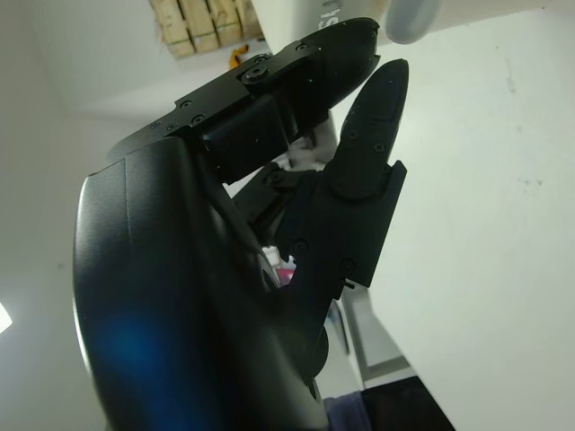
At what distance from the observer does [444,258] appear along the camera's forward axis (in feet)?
1.019

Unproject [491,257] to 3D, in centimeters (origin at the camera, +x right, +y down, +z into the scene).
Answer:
(19.2, 4.4, 24.0)

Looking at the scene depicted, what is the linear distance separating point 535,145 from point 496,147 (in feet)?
0.100

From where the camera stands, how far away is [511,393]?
0.258 metres

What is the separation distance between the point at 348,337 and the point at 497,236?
898 mm

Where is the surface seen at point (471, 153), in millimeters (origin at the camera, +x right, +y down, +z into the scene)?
(166, -48, 231)

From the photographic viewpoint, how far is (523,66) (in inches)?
6.61

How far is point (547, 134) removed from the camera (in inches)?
6.52

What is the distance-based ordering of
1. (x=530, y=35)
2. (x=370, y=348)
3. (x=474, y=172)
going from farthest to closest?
(x=370, y=348)
(x=474, y=172)
(x=530, y=35)

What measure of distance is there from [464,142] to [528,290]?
5.20 inches

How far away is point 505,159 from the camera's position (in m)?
0.200

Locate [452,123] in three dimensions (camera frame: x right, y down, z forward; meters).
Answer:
(0.156, -0.077, 0.241)

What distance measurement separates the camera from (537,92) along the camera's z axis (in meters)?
0.164

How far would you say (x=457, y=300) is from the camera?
1.007 feet

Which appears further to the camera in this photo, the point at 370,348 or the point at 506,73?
the point at 370,348

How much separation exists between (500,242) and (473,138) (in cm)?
9.2

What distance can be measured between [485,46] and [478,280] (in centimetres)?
21.0

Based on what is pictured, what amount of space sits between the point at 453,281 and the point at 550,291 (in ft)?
0.384

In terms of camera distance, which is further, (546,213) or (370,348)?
(370,348)

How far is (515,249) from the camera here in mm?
214

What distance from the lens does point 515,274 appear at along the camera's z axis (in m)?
0.220

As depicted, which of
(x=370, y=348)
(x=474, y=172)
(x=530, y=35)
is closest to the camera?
(x=530, y=35)

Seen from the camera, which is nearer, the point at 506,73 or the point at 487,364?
the point at 506,73
